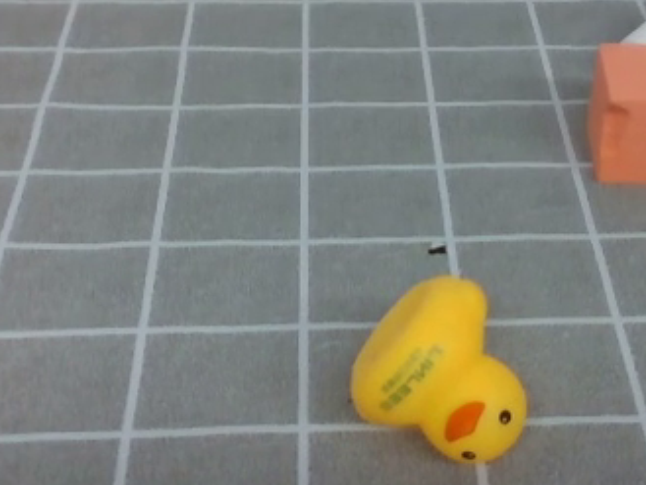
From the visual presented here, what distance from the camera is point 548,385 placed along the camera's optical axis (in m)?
0.349

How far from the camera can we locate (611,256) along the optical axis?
0.392m

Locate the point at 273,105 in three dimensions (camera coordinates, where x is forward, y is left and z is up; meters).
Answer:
(0.463, 0.019, 0.054)

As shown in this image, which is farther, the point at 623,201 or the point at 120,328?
the point at 623,201

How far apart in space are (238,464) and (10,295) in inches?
4.06

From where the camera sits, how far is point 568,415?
0.340 metres

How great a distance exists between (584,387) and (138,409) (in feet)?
0.427

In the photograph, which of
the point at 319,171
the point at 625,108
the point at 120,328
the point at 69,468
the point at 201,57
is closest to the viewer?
the point at 69,468

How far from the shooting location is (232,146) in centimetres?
44.3

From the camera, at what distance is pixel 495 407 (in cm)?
31.3

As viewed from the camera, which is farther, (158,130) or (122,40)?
(122,40)

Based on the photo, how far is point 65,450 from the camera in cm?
33.7

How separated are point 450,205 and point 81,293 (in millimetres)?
128

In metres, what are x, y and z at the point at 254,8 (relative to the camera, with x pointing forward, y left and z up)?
(0.521, 0.030, 0.102)

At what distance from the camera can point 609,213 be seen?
0.409 metres

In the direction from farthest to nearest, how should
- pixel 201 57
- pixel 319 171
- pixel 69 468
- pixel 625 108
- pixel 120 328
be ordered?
1. pixel 201 57
2. pixel 319 171
3. pixel 625 108
4. pixel 120 328
5. pixel 69 468

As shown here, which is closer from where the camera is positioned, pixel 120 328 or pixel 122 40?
pixel 120 328

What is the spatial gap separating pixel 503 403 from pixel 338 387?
0.188 ft

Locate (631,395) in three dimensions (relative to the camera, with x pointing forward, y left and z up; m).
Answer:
(0.345, -0.091, -0.045)

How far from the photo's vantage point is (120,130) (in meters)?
0.452

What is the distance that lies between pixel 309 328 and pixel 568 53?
19.2cm

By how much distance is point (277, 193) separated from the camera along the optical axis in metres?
0.421

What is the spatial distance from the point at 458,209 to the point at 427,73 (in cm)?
8.8
